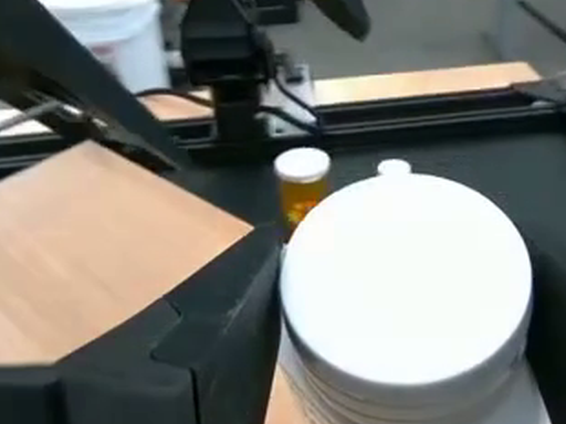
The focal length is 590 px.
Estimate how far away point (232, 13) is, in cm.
55.7
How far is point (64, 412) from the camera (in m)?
0.037
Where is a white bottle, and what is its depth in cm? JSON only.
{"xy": [409, 304], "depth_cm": 8.4}
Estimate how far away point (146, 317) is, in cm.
6.9
